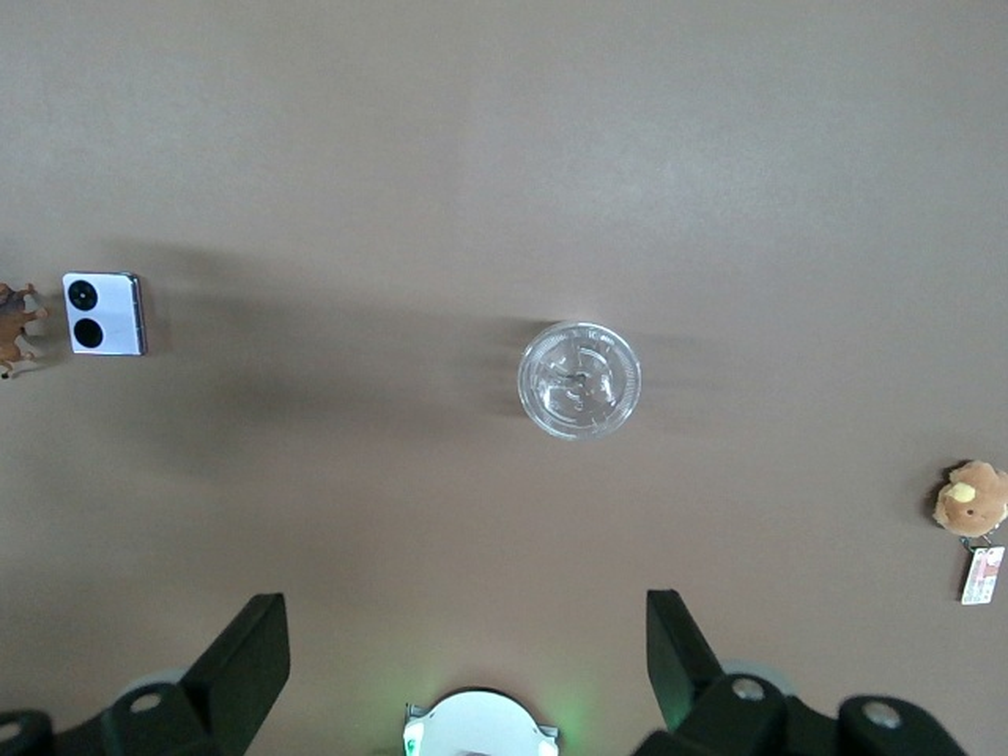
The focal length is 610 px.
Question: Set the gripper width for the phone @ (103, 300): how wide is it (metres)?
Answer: 0.078 m or so.

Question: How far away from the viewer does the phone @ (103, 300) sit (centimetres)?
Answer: 62.5 cm from the camera.

